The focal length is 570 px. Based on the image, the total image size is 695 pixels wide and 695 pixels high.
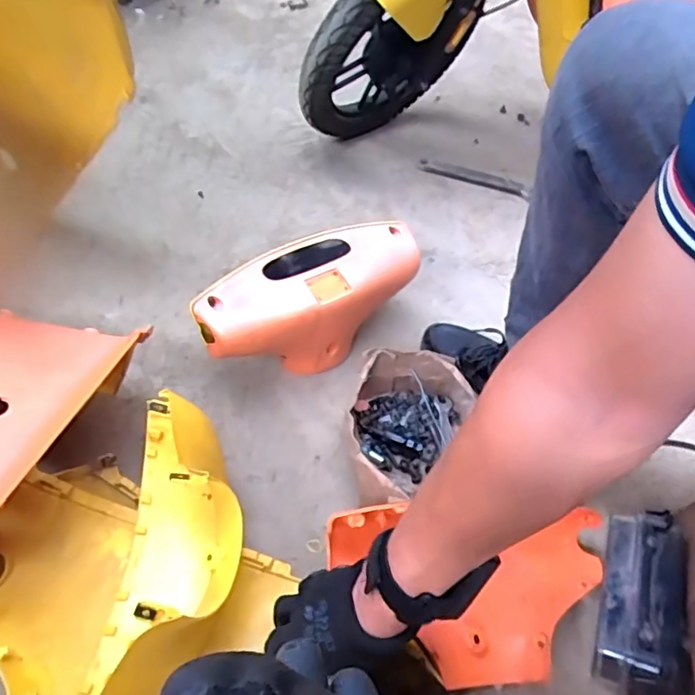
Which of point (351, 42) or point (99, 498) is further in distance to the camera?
point (351, 42)

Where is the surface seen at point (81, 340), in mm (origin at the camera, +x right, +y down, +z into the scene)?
(-311, -8, 663)

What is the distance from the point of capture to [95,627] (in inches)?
21.16

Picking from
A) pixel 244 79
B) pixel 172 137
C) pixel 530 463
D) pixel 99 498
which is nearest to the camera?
pixel 530 463

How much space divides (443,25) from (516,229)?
1.170 feet

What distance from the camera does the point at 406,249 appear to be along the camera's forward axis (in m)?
0.749

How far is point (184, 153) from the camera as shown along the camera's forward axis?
3.695 feet

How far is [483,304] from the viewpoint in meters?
0.896

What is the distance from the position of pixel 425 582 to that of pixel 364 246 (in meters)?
0.454

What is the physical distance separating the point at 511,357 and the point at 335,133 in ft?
3.110

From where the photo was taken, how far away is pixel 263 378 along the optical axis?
2.525ft

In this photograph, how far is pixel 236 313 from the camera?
65.9 centimetres

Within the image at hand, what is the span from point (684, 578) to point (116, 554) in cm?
58.6

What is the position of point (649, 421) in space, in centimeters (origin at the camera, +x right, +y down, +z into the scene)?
(14.8, 3.6, 27.7)

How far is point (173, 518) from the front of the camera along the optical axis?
59.2 centimetres

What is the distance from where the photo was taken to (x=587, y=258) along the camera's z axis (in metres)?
0.483

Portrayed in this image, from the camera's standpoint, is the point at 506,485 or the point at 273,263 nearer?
the point at 506,485

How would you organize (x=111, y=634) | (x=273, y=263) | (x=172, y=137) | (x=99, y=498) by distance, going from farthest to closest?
(x=172, y=137) > (x=273, y=263) > (x=99, y=498) > (x=111, y=634)

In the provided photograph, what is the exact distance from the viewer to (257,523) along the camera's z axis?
64.9 centimetres

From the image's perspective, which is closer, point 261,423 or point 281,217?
point 261,423

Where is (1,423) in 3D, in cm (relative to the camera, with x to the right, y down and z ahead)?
(-34.1, 7.5, 55.9)

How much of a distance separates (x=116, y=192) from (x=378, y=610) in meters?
0.879

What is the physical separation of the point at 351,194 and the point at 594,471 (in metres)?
0.863
